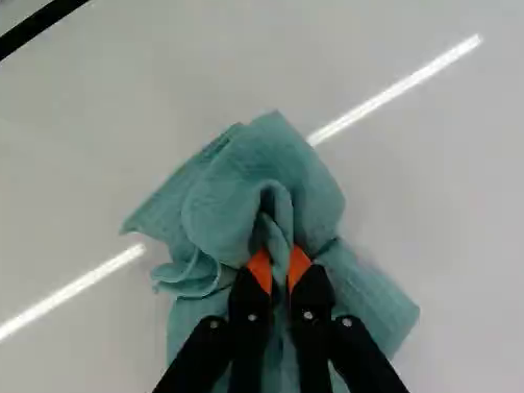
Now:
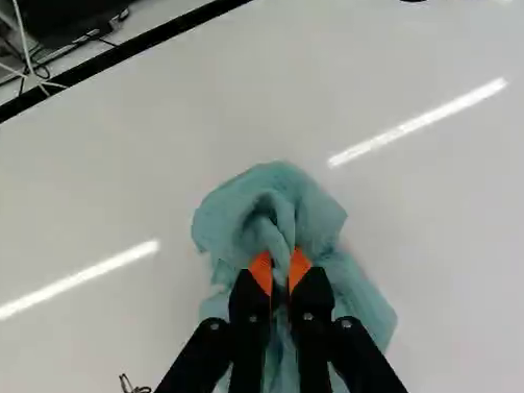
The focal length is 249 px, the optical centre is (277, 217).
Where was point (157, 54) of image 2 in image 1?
[28, 53]
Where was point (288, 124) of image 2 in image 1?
[189, 126]
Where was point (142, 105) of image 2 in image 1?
[11, 122]
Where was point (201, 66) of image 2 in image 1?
[79, 60]
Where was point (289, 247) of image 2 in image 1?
moved
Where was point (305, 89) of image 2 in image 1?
[210, 75]
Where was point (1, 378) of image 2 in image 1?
out of view
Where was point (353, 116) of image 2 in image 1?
[272, 106]
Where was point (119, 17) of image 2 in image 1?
out of view
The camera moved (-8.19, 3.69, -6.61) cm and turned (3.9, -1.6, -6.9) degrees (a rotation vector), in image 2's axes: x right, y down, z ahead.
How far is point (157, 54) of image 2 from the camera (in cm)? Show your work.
Same point in image 1: (28, 53)
Lens distortion: too large to triangulate
Estimated depth ≈ 37.0 cm
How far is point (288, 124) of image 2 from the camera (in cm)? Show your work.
Same point in image 1: (189, 126)
Lens distortion: small
With the camera's turn undone = (189, 126) rotated by (-3.9, 1.6, 6.9) degrees = (209, 136)
Parallax in x = 209 − 288 = -79 px
Pixels from centre = 209 − 277 = -68 px
Depth = (focal length × move right − pixels from centre × move ahead) / parallax = (249 × (-8.19) − (-68) × (-6.61)) / (-79) = (-2039.31 − 449.48) / (-79) = -2488.79 / (-79) = 31.5 cm
